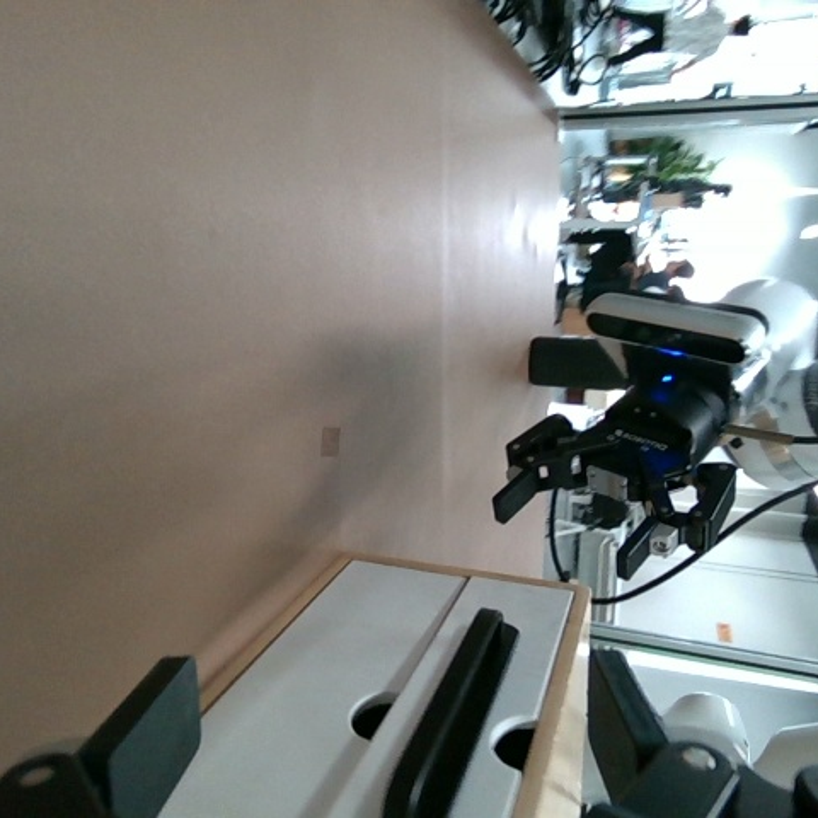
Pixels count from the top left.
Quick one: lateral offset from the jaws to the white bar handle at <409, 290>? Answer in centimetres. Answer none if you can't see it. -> none
